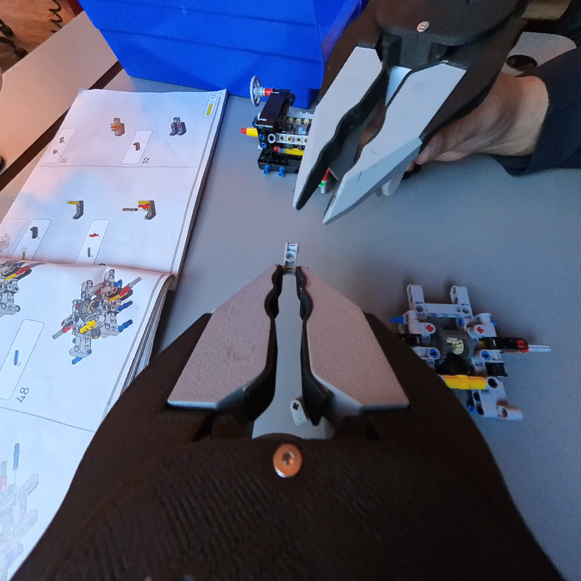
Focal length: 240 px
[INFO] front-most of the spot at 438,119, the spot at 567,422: The spot at 438,119
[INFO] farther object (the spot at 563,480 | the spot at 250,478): The spot at 563,480
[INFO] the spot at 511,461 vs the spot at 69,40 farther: The spot at 69,40
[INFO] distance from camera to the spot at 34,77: 35.0 centimeters
